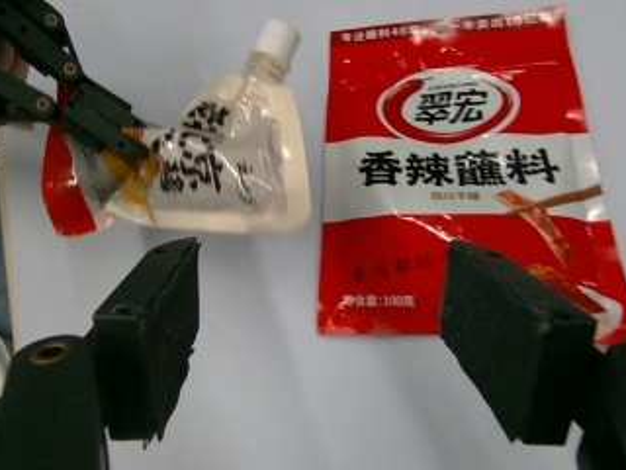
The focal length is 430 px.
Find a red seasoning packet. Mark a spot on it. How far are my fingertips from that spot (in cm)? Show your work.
Where the fingertips would meet: at (313, 259), depth ≈ 11.2 cm
Red seasoning packet: at (460, 140), depth ≈ 26.4 cm
Ahead = object depth − fingertip depth = 26.4 − 11.2 = 15.2 cm
Right of the fingertips ≈ 10.4 cm
Down from the fingertips ≈ -6.6 cm
Distance = √(ahead² + right² + down²) = √(15.2² + 10.4² + (-6.6)²) = 19.6 cm
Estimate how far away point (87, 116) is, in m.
0.20
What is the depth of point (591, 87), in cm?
27.4
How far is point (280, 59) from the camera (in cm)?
18.5
